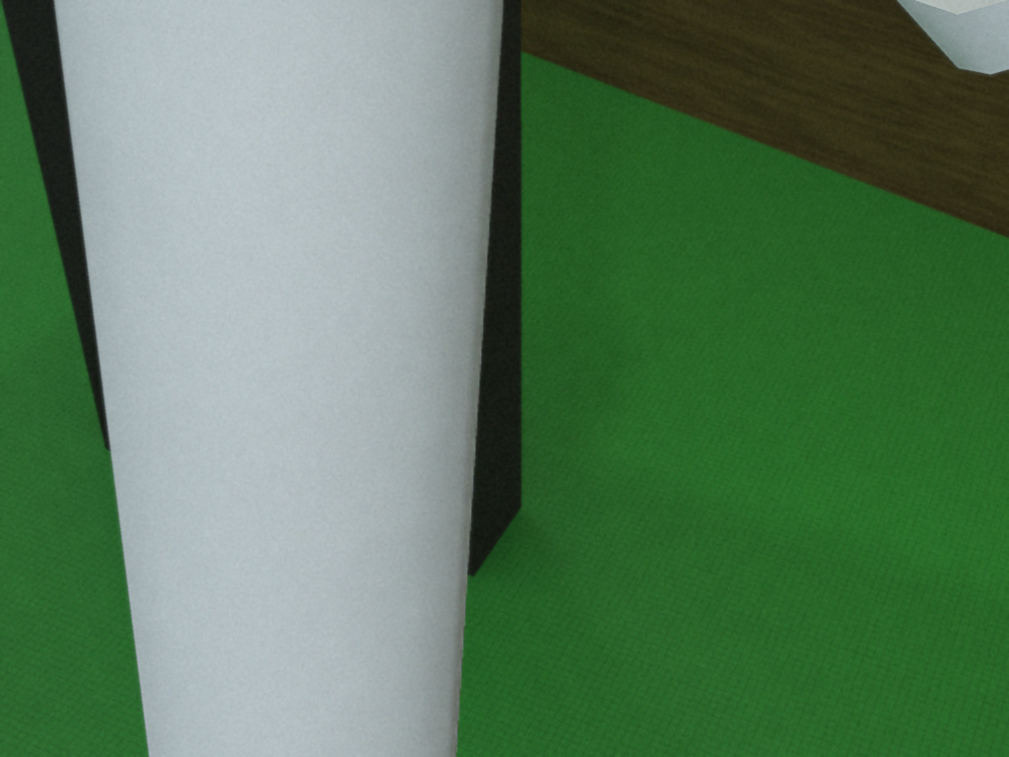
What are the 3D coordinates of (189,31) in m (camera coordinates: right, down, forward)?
(-0.038, -0.042, 0.180)

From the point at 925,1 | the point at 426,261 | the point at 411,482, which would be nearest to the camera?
the point at 426,261

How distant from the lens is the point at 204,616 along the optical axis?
0.795 feet

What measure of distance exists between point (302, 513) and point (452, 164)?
0.195 ft

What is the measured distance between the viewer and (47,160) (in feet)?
6.484

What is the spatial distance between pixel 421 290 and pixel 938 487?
2129 millimetres

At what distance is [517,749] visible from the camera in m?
1.852

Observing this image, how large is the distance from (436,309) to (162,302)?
0.129 feet

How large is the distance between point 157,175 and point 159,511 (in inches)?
2.41

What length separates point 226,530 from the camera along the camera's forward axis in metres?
0.228

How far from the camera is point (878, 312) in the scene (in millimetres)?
2578

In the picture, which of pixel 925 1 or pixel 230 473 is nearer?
pixel 230 473

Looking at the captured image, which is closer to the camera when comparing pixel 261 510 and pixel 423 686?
pixel 261 510

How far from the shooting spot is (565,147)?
9.984 ft

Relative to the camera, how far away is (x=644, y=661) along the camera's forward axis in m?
1.962

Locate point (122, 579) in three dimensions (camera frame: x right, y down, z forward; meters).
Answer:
(-0.541, 0.284, 2.089)

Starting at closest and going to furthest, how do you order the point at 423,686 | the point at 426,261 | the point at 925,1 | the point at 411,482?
the point at 426,261 < the point at 411,482 < the point at 423,686 < the point at 925,1

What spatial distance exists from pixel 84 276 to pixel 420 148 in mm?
1977

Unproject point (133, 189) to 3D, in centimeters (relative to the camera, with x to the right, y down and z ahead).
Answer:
(-5.0, -2.5, 19.8)

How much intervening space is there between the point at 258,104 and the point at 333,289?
2.9 cm

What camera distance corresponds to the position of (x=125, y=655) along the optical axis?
1978 millimetres

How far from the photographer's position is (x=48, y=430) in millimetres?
2347

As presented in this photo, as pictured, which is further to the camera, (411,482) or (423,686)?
(423,686)
